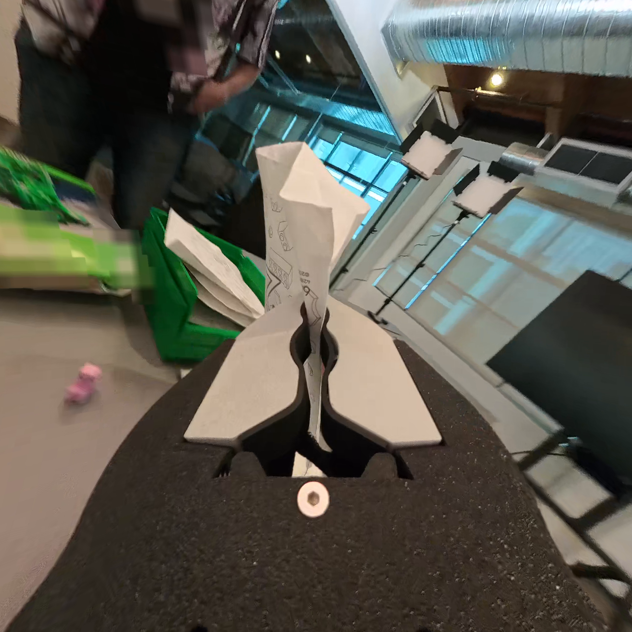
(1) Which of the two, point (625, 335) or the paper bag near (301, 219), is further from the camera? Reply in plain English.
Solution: Point (625, 335) is deeper.
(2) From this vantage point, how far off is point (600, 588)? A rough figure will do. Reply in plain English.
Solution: Somewhere near 2324 millimeters.
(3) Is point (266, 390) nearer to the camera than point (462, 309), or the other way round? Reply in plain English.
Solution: It looks like point (266, 390) is nearer.
